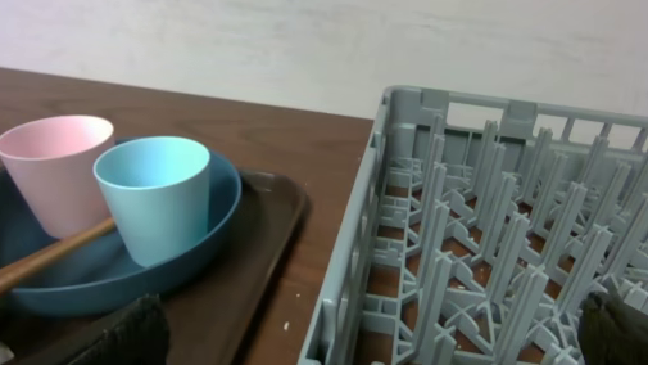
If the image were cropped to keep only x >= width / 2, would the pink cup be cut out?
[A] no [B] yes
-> [B]
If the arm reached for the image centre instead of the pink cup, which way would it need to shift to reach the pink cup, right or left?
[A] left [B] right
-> [A]
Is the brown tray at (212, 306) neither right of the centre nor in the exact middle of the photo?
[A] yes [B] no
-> [A]
